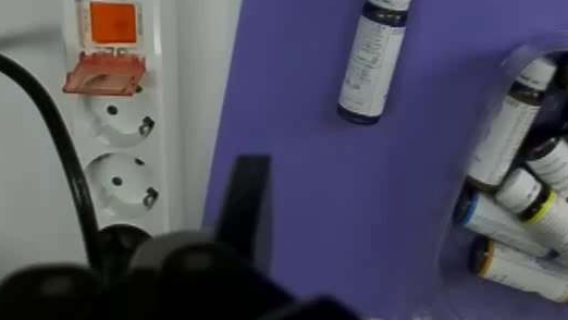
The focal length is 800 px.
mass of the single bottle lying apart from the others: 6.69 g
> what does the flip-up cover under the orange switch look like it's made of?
It looks like translucent reddish plastic.
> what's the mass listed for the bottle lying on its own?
6.69 g
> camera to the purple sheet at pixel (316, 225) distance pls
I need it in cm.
47.9
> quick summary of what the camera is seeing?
A small labelled bottle lies on a purple surface, with more bottles in a clear container on the right and a white power strip on the left.
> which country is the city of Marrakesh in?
Morocco
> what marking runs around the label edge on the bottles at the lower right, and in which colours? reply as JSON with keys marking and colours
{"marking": "coloured band", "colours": ["blue", "yellow", "orange"]}
